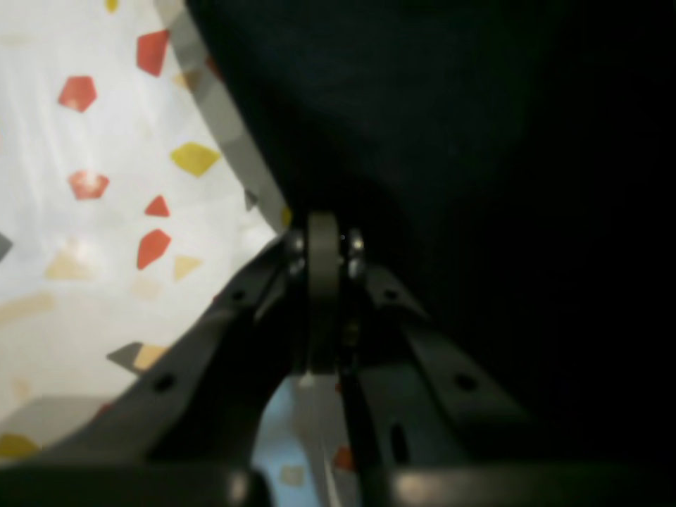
| the table at 39,247 observed depth | 9.9 cm |
| the t-shirt at 496,177 observed depth | 14.2 cm |
| point 14,427 observed depth | 9.5 cm |
